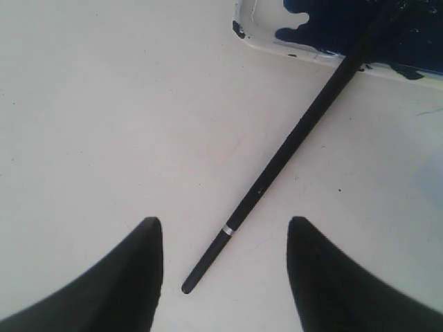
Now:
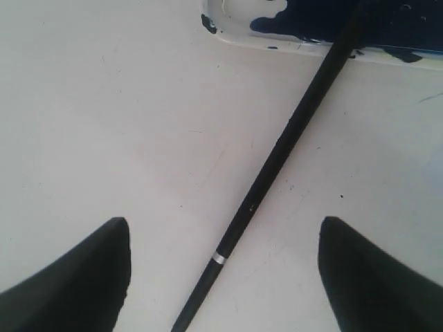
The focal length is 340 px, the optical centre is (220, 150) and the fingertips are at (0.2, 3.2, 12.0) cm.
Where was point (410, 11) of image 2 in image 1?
[417, 34]
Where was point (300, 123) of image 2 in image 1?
[308, 123]
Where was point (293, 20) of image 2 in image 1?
[313, 33]
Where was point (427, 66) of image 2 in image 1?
[427, 84]
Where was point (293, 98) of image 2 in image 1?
[306, 100]
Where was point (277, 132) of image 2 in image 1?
[289, 129]
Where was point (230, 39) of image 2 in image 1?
[256, 45]
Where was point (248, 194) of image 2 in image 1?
[258, 179]
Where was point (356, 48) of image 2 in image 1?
[365, 62]
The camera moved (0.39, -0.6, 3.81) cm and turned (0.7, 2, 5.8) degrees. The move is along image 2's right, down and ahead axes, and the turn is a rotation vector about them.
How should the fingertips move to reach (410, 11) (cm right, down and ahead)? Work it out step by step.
In image 1: (417, 34)
Lens distortion: small
With the camera's turn undone = (417, 34) rotated by (-0.7, -2, -5.8) degrees = (389, 22)
Shift in x = 389 − 410 = -21 px
Pixels from centre = 389 − 220 = 169 px
Depth = (focal length × move right − pixels from centre × move ahead) / shift = (340 × 0.39 − 169 × 3.81) / (-21) = (132.6 − 643.89) / (-21) = -511.29 / (-21) = 24.3 cm
Right of the camera ≈ 13.4 cm
Down from the camera ≈ -9.8 cm
Offset = (right, down, depth) − fingertips = (13.4, -9.8, 24.3) − (0.2, 3.2, 12.0) = (13.2, -13.0, 12.3) cm
Between the fingers? no
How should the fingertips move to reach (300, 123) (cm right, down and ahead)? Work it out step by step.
In image 1: (308, 123)
Lens distortion: small
With the camera's turn undone = (308, 123) rotated by (-0.7, -2, -5.8) degrees = (292, 119)
Shift in x = 292 − 300 = -8 px, too small to triangulate
Depth ≈ 22.8 cm
Right of the camera = (x − centre x) × depth / focal length = (300 − 220) × 22.8 / 340 = 5.4 cm
Down from the camera = (y − centre y) × depth / focal length = (123 − 150) × 22.8 / 340 = -1.8 cm
Offset = (right, down, depth) − fingertips = (5.4, -1.8, 22.8) − (0.2, 3.2, 12.0) = (5.2, -5.0, 10.8) cm
Between the fingers? no
